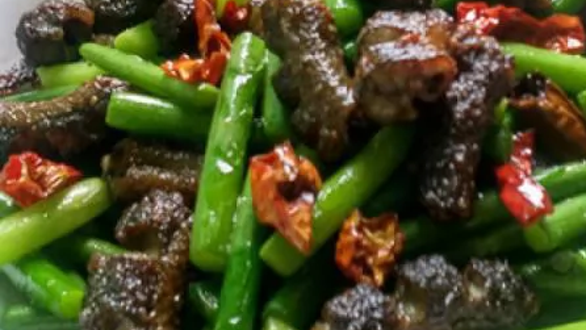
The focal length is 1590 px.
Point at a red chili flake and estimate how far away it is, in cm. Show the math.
Pixel: (524, 26)
Endpoints: (456, 12), (584, 38)
Span in the image = √((584 − 456)² + (38 − 12)²) = 131 px
Actual span ≈ 3.4 cm
Depth = focal length × actual span ÷ span in the image = 1590 × 3.4 ÷ 131 = 41.3 cm
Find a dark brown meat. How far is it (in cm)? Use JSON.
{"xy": [422, 313], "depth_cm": 34.2}
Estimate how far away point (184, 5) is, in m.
0.407
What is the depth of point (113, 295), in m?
0.347
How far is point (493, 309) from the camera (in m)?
0.347
